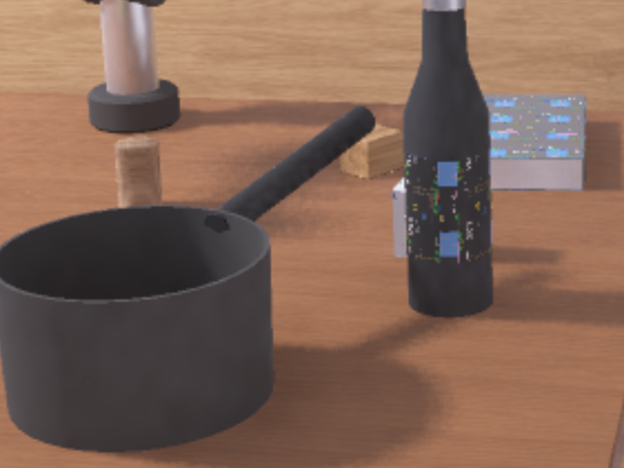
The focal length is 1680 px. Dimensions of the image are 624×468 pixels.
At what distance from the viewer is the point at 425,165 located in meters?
1.136

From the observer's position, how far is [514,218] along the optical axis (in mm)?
1354

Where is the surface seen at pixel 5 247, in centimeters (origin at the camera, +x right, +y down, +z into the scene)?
(-19.0, 0.8, 107.1)

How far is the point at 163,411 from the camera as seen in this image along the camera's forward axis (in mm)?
999

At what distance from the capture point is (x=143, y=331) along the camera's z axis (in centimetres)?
97.9

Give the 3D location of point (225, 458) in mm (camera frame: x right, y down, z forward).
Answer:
(-49, 129, 991)

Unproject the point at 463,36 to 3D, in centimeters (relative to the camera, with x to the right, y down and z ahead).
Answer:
(10.1, -13.2, 112.1)

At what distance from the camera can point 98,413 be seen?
99.8 centimetres

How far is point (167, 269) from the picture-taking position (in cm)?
114.1

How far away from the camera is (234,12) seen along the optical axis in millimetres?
1959

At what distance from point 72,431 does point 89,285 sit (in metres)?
0.151

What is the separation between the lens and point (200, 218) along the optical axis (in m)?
1.121

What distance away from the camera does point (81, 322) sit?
0.979m
